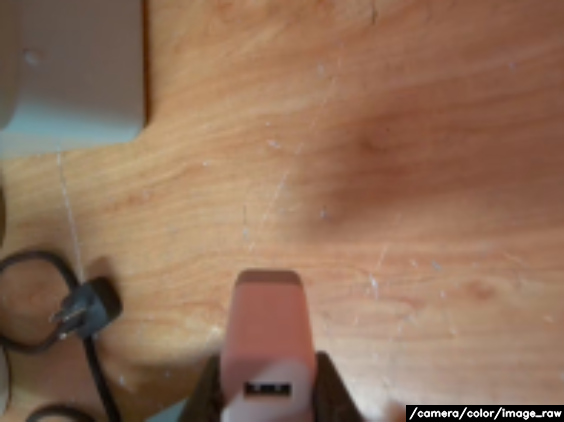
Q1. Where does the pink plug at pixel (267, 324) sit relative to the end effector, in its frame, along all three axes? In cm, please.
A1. left: 0.1, then up: 2.5, then back: 0.5

